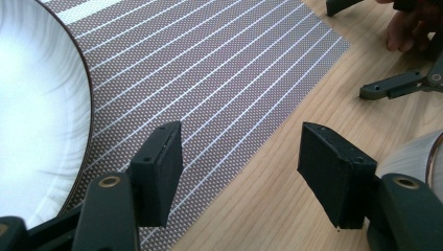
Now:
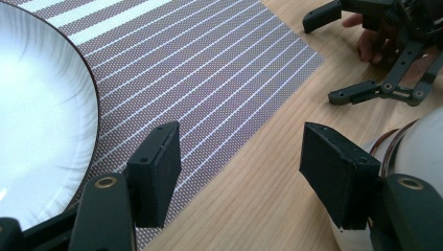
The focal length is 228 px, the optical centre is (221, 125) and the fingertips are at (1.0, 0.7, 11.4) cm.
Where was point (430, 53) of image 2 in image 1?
out of view
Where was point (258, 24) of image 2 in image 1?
[276, 4]
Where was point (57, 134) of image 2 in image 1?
[42, 131]
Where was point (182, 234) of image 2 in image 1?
[195, 250]
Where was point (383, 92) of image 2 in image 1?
[430, 84]
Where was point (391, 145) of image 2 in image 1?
out of view
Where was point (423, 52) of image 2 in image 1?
out of view
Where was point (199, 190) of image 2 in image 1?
[213, 197]
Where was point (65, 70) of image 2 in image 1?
[50, 53]
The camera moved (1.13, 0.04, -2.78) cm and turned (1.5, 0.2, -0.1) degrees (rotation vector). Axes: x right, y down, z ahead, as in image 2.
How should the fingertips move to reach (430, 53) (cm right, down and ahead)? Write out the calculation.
Match in image 1: out of view, so can't triangulate
Depth by eye ≈ 19.1 cm
Right of the camera ≈ 17.7 cm
Down from the camera ≈ -6.1 cm
Offset = (right, down, depth) − fingertips = (17.7, -6.1, 19.1) − (1.0, 0.7, 11.4) = (16.7, -6.8, 7.7) cm
If I closed now, would that point be between the fingertips? no
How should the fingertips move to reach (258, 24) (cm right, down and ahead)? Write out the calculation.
Match in image 1: (276, 4)
Lens distortion: small
With the camera's turn undone = (276, 4) rotated by (-1.5, -0.2, 0.1) degrees = (275, 12)
Parallax in x = 275 − 258 = 17 px
Pixels from centre = 275 − 221 = 54 px
Depth = (focal length × move right − pixels from centre × move ahead) / parallax = (228 × 1.13 − 54 × (-2.78)) / 17 = (257.64 − (-150.12)) / 17 = 407.76 / 17 = 24.0 cm
Right of the camera = (x − centre x) × depth / focal length = (258 − 221) × 24.0 / 228 = 3.9 cm
Down from the camera = (y − centre y) × depth / focal length = (24 − 125) × 24.0 / 228 = -10.6 cm
Offset = (right, down, depth) − fingertips = (3.9, -10.6, 24.0) − (1.0, 0.7, 11.4) = (2.9, -11.3, 12.6) cm
If I closed now, would that point be between the fingertips? no
